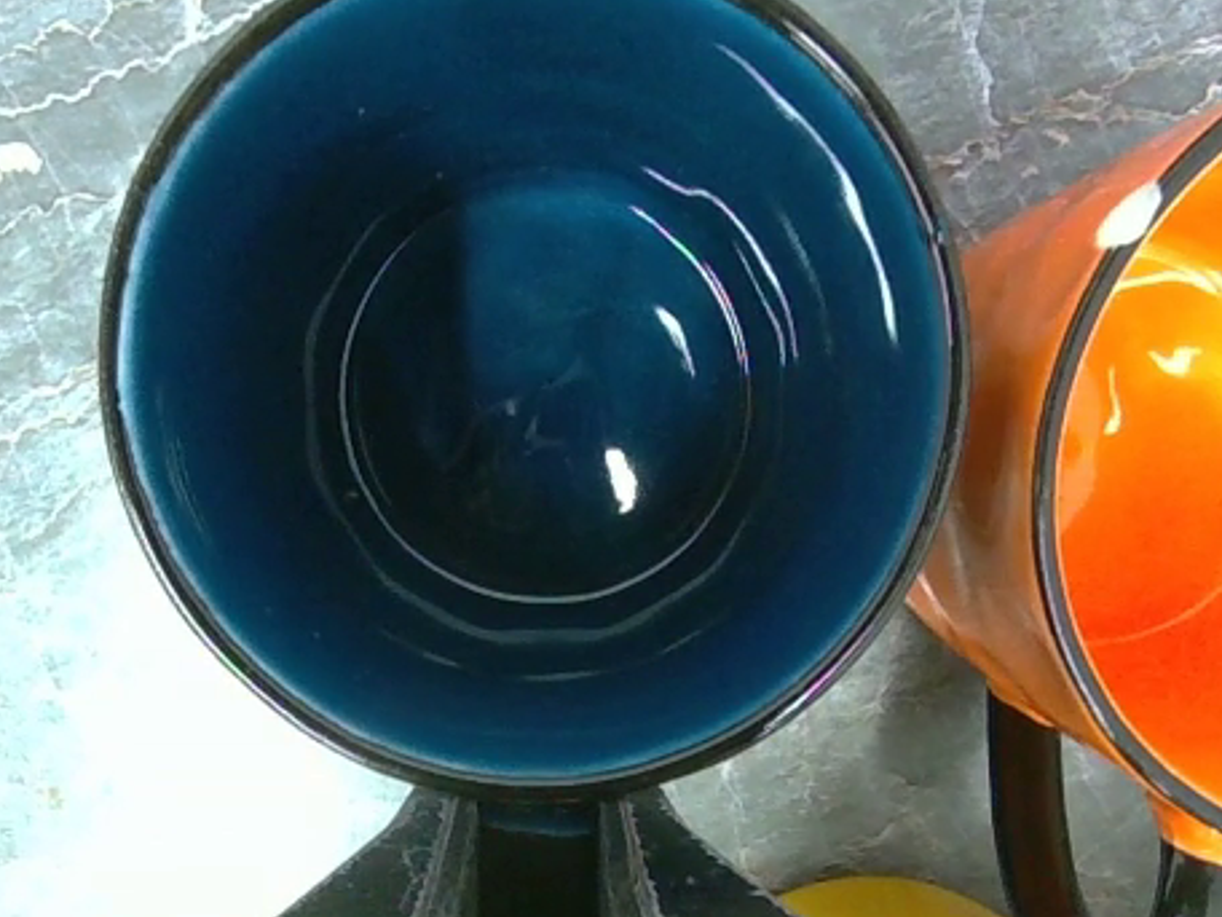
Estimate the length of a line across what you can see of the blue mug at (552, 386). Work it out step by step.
Actual span ≈ 8.7 cm
Opposite edges: (103, 386), (960, 386)
Span in the image = 960 - 103 = 857 px
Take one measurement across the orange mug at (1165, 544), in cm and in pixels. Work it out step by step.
Actual span ≈ 8.0 cm
Opposite edges: (1165, 135), (1165, 832)
Span in the image = 832 - 135 = 697 px
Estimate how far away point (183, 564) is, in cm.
10.9
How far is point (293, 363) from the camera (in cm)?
13.3
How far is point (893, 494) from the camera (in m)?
0.11
